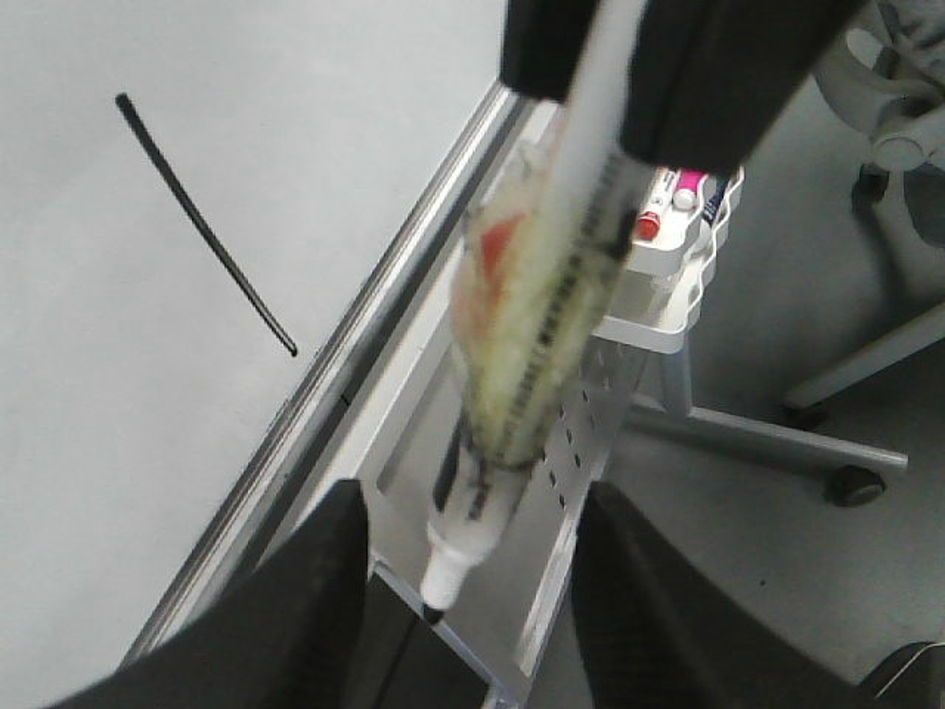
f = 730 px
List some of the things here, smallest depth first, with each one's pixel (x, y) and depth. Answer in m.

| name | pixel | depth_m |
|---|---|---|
| thin black stick | [123, 101] | 0.179 |
| white rolling cart | [674, 238] | 0.452 |
| office chair base | [886, 353] | 0.875 |

